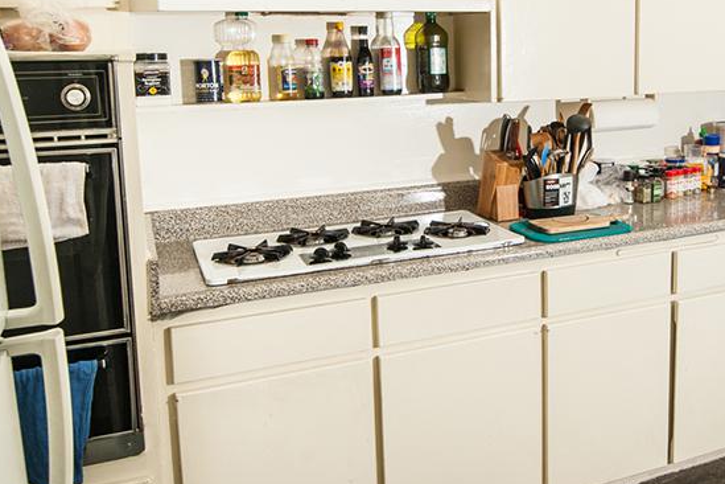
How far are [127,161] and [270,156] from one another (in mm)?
730

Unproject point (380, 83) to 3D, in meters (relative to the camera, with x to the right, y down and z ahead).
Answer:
(0.07, -0.54, 2.43)

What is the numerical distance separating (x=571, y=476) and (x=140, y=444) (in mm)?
1316

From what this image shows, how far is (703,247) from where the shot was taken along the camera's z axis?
2.38 m

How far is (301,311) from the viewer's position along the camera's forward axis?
6.83 feet

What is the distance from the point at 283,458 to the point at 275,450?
1.4 inches

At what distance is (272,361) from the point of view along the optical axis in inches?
82.4

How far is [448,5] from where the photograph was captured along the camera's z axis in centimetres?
217

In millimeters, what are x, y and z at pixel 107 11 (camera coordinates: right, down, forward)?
(-693, -649, 2094)

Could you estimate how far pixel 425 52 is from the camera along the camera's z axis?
2.49 meters

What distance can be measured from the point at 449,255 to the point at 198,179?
0.89m

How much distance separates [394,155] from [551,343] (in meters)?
0.87

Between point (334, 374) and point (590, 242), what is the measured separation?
2.84 ft

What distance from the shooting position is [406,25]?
8.26 ft

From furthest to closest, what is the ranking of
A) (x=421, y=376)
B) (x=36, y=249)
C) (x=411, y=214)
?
(x=411, y=214)
(x=421, y=376)
(x=36, y=249)

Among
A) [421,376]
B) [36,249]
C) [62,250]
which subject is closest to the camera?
[36,249]

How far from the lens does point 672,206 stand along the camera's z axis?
261cm

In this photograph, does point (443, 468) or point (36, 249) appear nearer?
point (36, 249)

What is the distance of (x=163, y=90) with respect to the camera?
7.46 feet

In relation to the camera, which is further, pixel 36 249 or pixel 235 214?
pixel 235 214

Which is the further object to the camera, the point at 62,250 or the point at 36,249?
the point at 62,250

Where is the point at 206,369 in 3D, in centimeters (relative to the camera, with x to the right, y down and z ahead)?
(-39, 32, 206)

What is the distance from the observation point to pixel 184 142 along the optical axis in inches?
96.5
